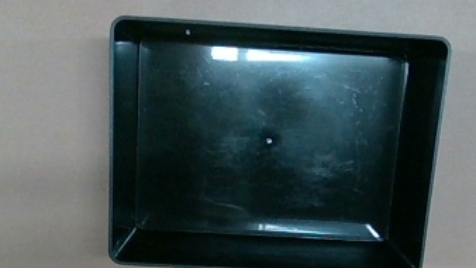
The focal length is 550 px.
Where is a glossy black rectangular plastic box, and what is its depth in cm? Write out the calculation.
Position in the image: (417, 160)
Opposite edges: (110, 139), (434, 159)
Size in pixels = sqrt((434 - 110)^2 + (159 - 139)^2) = 325 px
Actual size: about 33.5 cm
Depth = focal length * actual size / size in pixels = 550 * 33.5 / 325 = 56.7 cm
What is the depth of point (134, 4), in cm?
60.7
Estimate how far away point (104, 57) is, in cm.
62.0
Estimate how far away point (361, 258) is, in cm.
62.0
